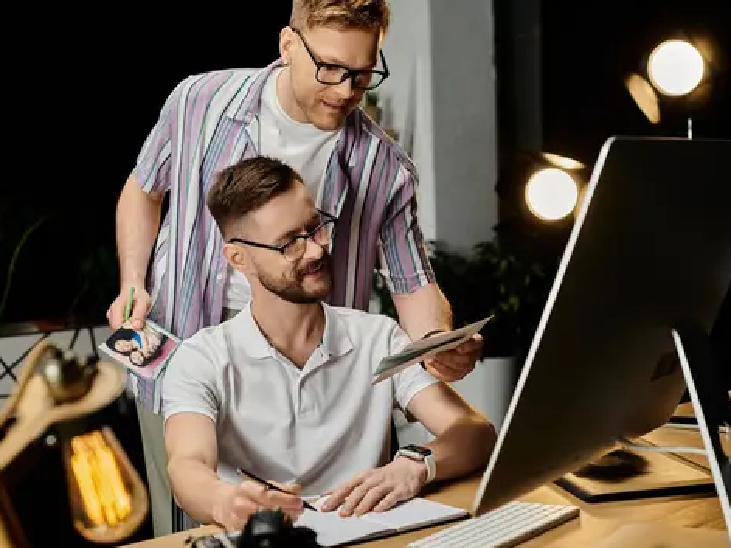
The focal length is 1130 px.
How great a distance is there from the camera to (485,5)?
449 centimetres

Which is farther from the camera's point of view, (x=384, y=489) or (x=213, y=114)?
(x=213, y=114)

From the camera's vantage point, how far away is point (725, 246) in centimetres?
147

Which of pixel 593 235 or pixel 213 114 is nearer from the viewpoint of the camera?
pixel 593 235

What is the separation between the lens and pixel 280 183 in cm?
213

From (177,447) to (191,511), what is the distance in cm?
15

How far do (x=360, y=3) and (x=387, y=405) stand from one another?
2.57 feet

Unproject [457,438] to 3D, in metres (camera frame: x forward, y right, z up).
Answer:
(1.91, 0.15, -0.28)

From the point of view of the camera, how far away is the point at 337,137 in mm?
2441

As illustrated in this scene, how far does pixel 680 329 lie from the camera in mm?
1423

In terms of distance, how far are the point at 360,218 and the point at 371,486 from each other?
3.13 ft

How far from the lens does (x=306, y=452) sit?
2.06 meters

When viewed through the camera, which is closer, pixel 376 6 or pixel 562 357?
pixel 562 357

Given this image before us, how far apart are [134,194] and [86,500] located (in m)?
1.62

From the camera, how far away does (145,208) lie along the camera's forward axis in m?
2.56

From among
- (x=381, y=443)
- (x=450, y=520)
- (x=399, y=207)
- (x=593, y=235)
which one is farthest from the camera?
(x=399, y=207)

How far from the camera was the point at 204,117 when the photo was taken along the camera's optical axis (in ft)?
8.15

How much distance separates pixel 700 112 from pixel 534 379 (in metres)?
3.38

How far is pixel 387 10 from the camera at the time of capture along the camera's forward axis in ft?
7.46

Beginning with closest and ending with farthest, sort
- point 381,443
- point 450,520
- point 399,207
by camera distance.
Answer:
point 450,520 → point 381,443 → point 399,207

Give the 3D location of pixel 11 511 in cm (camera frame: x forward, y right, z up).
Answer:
(98, -31, -21)

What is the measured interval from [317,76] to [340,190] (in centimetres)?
30

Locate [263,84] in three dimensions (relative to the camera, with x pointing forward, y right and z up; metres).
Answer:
(2.46, -0.22, 0.41)
